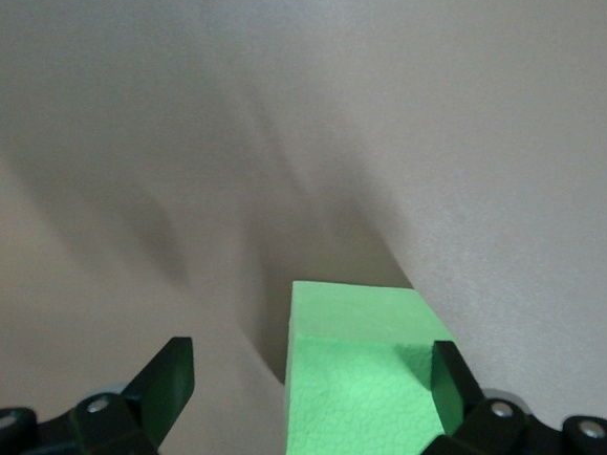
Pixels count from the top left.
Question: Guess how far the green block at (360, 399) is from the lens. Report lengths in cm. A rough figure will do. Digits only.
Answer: 14

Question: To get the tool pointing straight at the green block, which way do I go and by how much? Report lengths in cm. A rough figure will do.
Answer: right 2 and down 0

